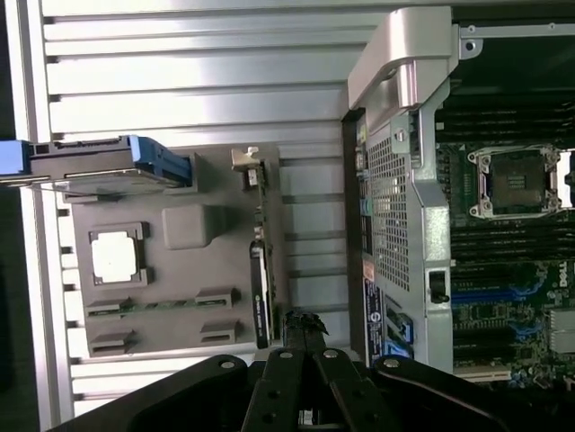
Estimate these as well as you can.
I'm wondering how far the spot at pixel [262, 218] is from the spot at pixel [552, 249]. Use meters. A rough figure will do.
Roughly 0.31m in a straight line.
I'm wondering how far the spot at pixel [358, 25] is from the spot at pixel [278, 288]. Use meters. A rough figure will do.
Roughly 0.29m in a straight line.
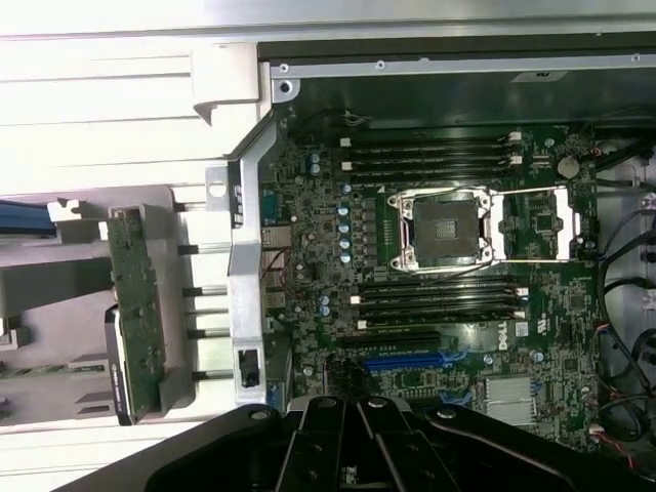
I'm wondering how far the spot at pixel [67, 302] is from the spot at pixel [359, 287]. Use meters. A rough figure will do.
Roughly 0.27m in a straight line.
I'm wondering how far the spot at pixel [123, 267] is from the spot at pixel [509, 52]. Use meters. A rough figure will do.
Roughly 0.29m in a straight line.
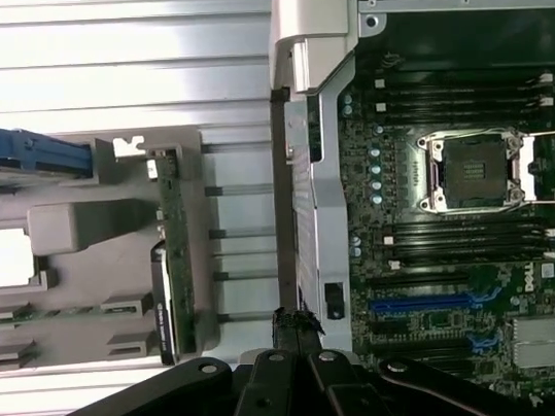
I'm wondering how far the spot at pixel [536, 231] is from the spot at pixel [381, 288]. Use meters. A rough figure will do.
Roughly 0.15m in a straight line.
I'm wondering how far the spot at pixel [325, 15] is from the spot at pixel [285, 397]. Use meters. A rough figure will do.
Roughly 0.18m in a straight line.
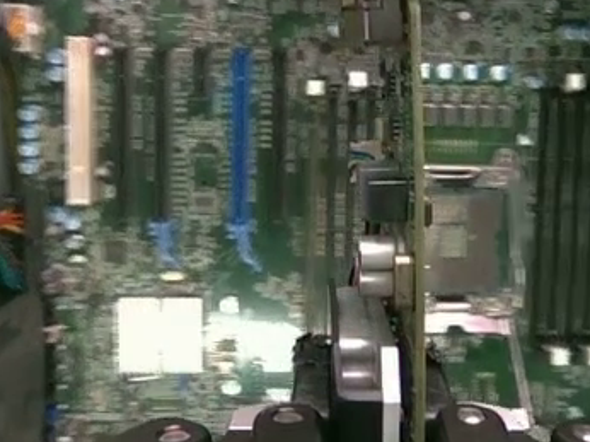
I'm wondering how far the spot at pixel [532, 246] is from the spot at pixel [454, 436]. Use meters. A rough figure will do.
Roughly 0.28m in a straight line.
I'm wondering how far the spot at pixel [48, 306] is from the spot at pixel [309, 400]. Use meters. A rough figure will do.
Roughly 0.28m in a straight line.
